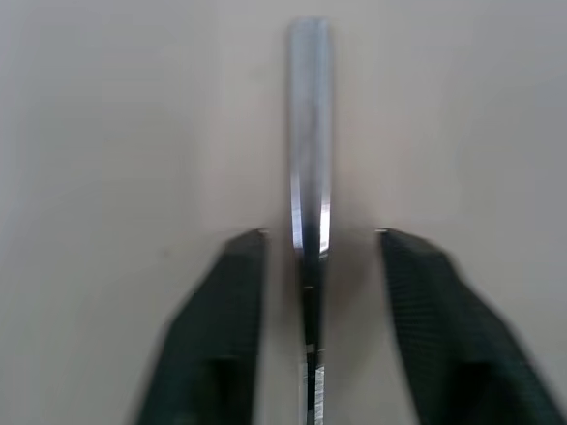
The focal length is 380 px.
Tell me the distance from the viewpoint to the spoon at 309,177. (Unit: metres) 0.098
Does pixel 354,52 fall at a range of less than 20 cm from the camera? yes
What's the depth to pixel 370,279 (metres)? 0.097
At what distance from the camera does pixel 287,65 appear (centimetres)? 10.1
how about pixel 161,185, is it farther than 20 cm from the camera no
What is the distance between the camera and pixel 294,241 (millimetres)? 102
